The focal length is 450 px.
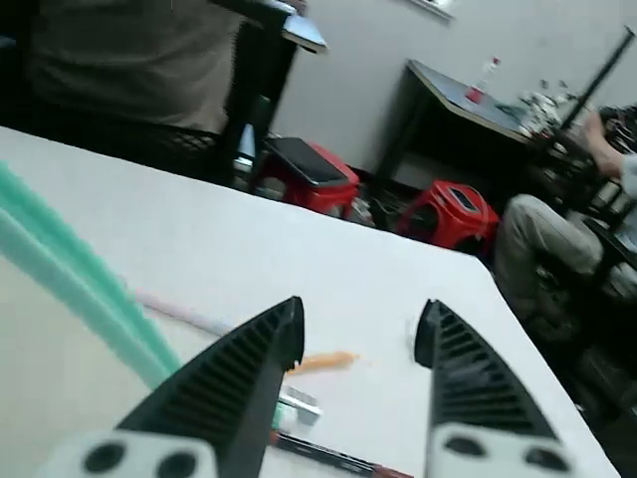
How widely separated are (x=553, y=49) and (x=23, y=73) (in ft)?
7.938

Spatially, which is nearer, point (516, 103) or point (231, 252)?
point (231, 252)

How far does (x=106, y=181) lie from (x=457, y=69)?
219.4cm

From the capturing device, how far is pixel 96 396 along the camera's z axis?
12.06 inches

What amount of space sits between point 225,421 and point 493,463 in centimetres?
4.8

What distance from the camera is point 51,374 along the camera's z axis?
30.5cm

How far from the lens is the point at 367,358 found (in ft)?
1.459

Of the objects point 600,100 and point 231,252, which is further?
point 600,100

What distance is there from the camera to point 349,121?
239.5 cm

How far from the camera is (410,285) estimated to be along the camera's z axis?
58.1 centimetres

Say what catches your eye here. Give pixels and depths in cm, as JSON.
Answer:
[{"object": "orange pencil", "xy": [320, 363], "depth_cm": 41.0}]

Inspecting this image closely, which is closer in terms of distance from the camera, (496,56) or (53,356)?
(53,356)

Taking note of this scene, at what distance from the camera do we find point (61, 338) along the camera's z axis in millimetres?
329

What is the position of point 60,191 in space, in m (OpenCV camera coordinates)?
(-0.268, -0.047, 0.449)

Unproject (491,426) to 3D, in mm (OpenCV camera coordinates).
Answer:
(29, 34, 81)

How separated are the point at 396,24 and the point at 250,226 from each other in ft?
6.494

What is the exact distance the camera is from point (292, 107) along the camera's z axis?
232.9 centimetres

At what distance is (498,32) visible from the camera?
224.9 centimetres
